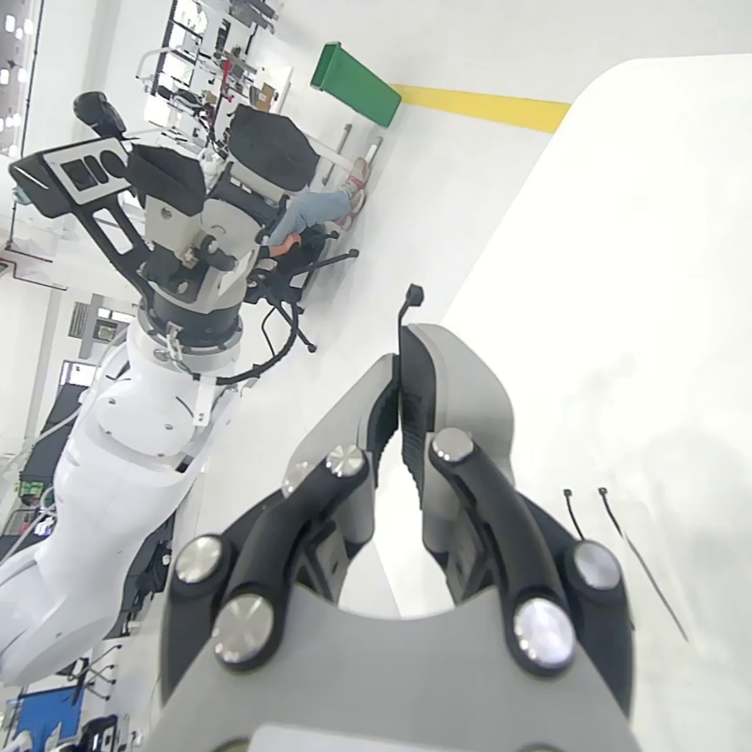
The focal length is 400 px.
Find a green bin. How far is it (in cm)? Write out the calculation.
Location: (341, 77)
Endpoints: (318, 61), (397, 105)
Span in the image = √((397 - 318)² + (105 - 61)²) = 90 px
Physical span ≈ 48.7 cm
Distance from the camera = focal length · physical span / span in the image = 400 · 48.7 / 90 = 216.4 cm
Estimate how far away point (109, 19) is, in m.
5.843
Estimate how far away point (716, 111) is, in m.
0.305
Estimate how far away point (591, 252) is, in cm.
36.2
